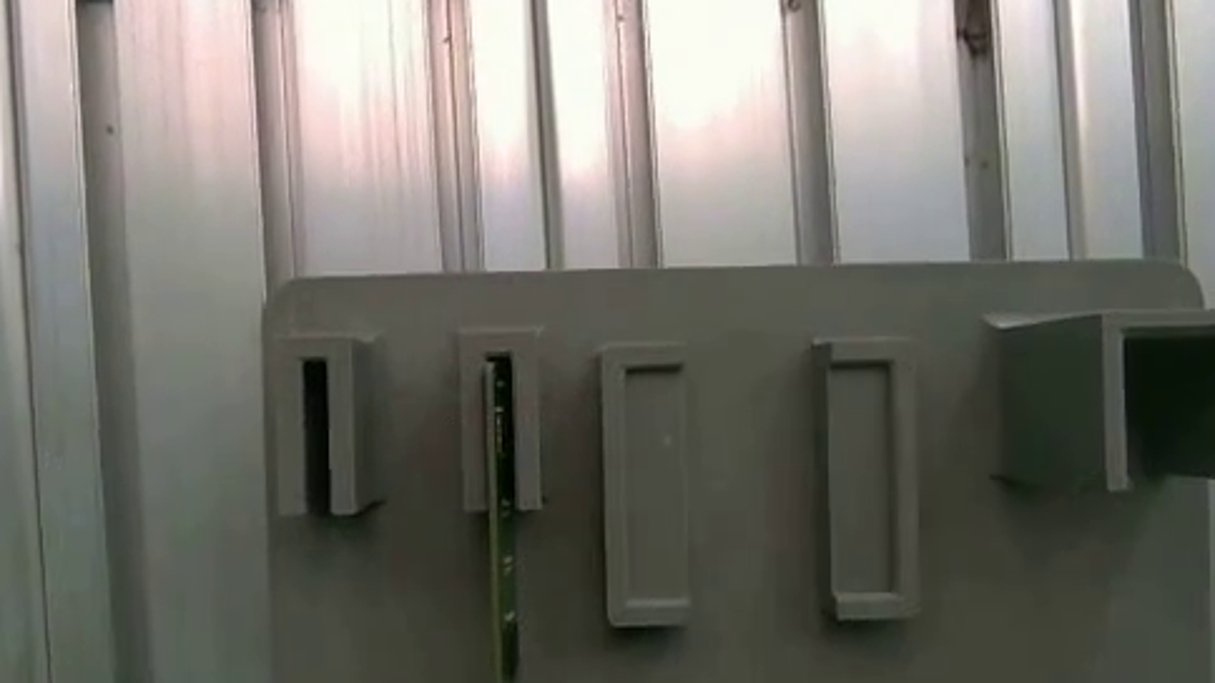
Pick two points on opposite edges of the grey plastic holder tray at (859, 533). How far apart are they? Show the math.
Physical size ≈ 20.5 cm
Opposite edges: (277, 634), (1209, 624)
Size in the image = sqrt((1209 - 277)^2 + (634 - 624)^2) = 932 px
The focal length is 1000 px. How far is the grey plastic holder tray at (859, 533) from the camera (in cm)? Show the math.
Depth = focal length * physical size / size in the image = 1000 * 20.5 / 932 = 22.0 cm
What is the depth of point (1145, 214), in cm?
22.5
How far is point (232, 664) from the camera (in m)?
0.221
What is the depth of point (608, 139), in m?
0.223
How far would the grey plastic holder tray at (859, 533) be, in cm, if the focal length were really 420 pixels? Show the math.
Depth = focal length * physical size / size in the image = 420 * 20.5 / 932 = 9.2 cm
